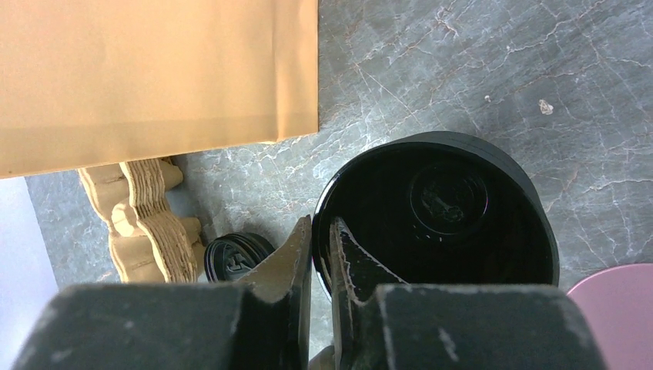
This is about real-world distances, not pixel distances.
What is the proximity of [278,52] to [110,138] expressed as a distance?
0.134 meters

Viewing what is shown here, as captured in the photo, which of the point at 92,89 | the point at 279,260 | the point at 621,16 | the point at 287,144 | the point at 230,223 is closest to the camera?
the point at 279,260

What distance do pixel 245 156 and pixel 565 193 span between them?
28.1cm

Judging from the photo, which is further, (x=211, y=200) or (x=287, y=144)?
(x=211, y=200)

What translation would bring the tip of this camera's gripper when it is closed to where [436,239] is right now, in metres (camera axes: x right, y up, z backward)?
(0.071, -0.016, -0.057)

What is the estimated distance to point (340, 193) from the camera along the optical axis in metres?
0.147

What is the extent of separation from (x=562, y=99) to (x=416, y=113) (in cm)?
9.0

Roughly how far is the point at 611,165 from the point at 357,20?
7.77 inches

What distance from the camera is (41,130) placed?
12.9 cm

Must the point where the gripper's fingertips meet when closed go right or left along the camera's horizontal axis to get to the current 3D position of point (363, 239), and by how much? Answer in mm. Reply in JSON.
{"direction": "right", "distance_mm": 21}

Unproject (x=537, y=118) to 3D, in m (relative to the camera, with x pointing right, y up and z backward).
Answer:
(0.136, 0.043, -0.212)

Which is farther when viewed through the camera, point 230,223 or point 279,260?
point 230,223

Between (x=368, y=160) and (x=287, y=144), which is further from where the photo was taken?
(x=287, y=144)

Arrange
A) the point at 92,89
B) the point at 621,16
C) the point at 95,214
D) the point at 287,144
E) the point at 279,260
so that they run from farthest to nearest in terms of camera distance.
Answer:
the point at 95,214 > the point at 287,144 > the point at 621,16 > the point at 92,89 > the point at 279,260

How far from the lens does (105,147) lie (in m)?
0.149

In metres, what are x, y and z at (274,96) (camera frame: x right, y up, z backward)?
(-0.037, 0.066, -0.245)

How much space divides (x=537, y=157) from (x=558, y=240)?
2.24 inches

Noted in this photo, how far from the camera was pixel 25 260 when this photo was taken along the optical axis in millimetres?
767

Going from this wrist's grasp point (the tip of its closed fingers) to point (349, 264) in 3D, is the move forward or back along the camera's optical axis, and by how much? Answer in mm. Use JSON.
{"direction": "back", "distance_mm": 59}

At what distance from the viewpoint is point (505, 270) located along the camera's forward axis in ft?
0.504

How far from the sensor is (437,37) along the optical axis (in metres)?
0.232

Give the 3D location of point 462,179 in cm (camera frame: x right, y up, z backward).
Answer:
(8.3, 0.4, -20.0)

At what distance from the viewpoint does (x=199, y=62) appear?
0.600 feet

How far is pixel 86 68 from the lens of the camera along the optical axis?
0.138m

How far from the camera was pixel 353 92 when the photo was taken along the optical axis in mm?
274

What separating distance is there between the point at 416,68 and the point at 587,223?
153 mm

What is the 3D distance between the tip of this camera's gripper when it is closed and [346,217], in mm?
15
